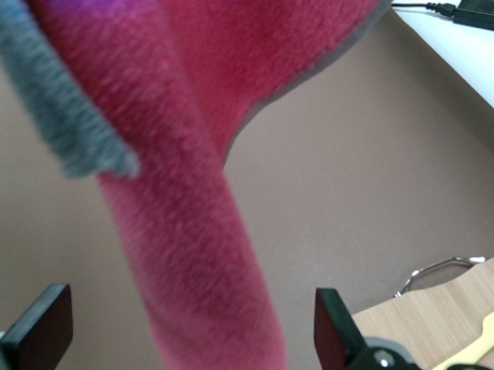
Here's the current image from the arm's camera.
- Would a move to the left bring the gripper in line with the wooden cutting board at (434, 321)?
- nope
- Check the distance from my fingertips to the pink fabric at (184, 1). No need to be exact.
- 11 cm
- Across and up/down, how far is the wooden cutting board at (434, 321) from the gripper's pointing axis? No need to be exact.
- right: 23 cm, then down: 15 cm
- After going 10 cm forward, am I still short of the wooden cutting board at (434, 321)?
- yep
